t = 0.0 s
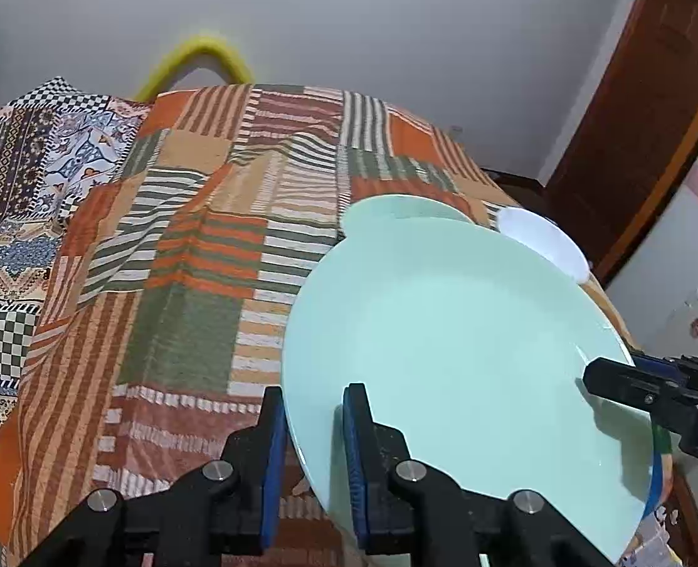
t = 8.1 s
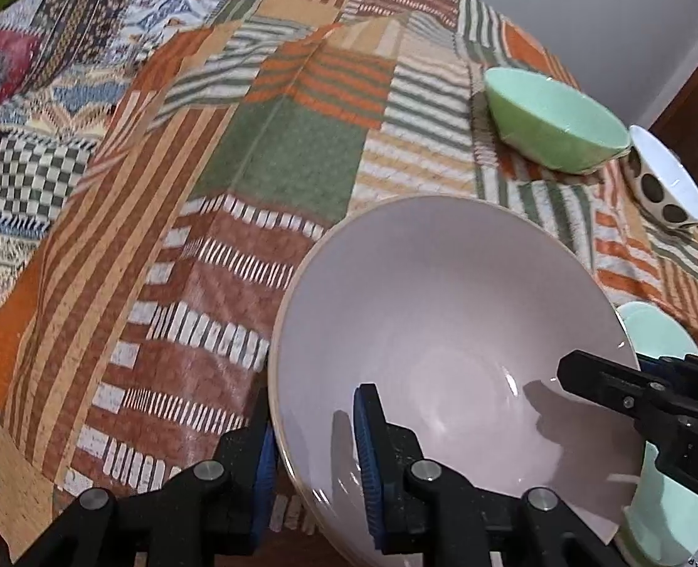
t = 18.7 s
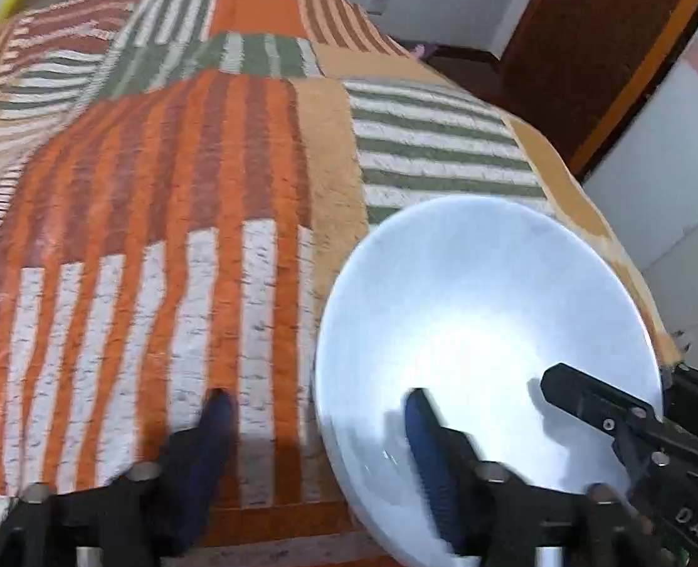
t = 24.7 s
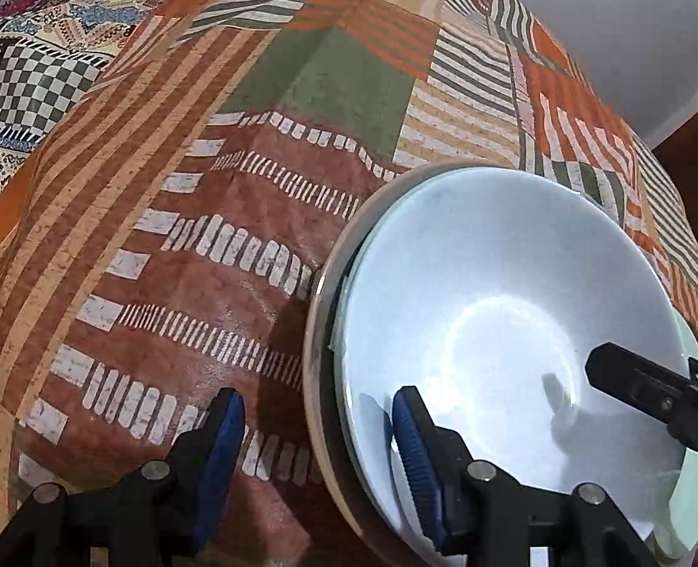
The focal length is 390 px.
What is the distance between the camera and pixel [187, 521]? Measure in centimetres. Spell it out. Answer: six centimetres
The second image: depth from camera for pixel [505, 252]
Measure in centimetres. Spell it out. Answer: seventeen centimetres
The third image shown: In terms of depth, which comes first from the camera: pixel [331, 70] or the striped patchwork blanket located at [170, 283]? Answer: the striped patchwork blanket located at [170, 283]
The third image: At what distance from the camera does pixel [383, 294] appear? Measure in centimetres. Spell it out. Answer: thirteen centimetres
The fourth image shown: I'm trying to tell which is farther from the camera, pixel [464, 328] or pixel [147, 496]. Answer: pixel [464, 328]
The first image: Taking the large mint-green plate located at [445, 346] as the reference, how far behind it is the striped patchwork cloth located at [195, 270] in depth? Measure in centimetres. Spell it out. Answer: nineteen centimetres
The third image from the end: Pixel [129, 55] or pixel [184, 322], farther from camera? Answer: pixel [129, 55]
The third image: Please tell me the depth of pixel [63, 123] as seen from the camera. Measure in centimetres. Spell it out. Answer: twenty-one centimetres
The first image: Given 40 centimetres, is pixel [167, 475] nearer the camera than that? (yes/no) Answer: yes
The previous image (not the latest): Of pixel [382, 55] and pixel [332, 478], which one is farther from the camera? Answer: pixel [382, 55]
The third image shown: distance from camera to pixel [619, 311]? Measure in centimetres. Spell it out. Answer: fourteen centimetres
